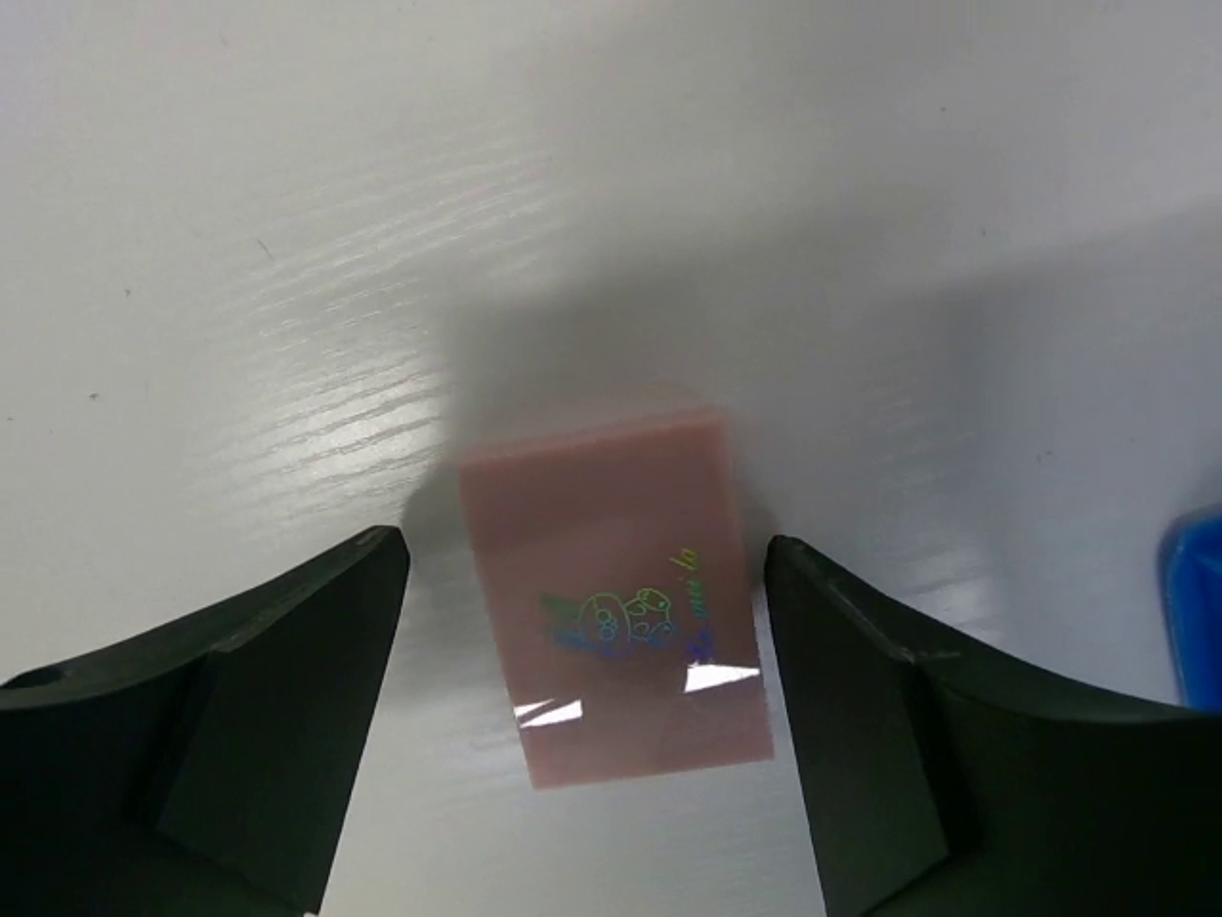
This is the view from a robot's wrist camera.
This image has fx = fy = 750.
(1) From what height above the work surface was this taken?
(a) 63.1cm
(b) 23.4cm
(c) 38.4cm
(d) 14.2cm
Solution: (d)
